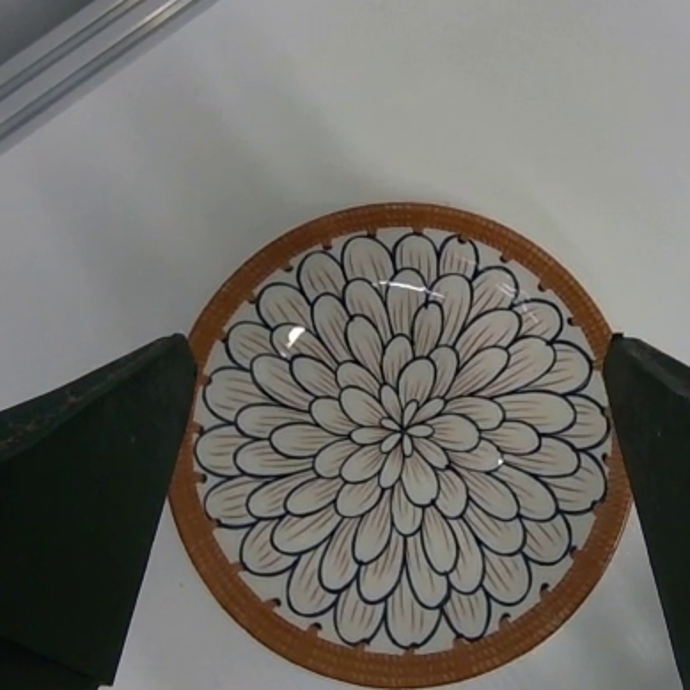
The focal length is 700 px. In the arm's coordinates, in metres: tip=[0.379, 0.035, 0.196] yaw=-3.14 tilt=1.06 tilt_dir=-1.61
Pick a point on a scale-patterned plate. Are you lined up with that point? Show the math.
Scale-patterned plate: pixel (403, 493)
Where the gripper would land if lowered straight down: (384, 379)
Offset right in the image ≈ 0.009 m
Offset up in the image ≈ -0.052 m
Image right, in the arm's axes = (cos(yaw), sin(yaw)) = (cos(-3.14), sin(-3.14)) = (-1.000, -0.002)
Image up, in the arm's axes = (-sin(yaw), cos(yaw)) = (0.002, -1.000)
Move = offset right * image right + offset up * image up = 0.009 * (-1.000, -0.002) + (-0.052) * (0.002, -1.000) = (-0.009, 0.052) m
Target = tip + move = (0.379, 0.035) + (-0.009, 0.052) = (0.370, 0.087) m
Distance to move = sqrt((-0.009)^2 + 0.052^2) = 0.053 m
Lined up (within 0.02 m)? 0.053 >= 0.02, so no
